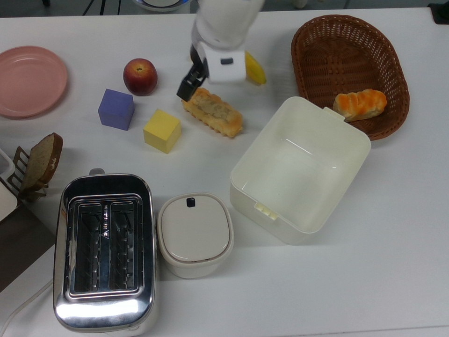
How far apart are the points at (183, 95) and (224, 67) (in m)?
0.153
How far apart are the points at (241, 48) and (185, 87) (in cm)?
14.2
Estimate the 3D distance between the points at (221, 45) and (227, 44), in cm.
1.0
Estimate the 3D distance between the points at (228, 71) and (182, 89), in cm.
13.6
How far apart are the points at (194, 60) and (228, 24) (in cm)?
15.4
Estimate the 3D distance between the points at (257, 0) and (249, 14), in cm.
2.4
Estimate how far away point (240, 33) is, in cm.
65.0
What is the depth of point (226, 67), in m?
0.681
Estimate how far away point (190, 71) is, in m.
0.805
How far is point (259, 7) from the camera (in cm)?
59.3
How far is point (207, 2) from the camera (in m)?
0.599
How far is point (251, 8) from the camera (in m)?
0.580
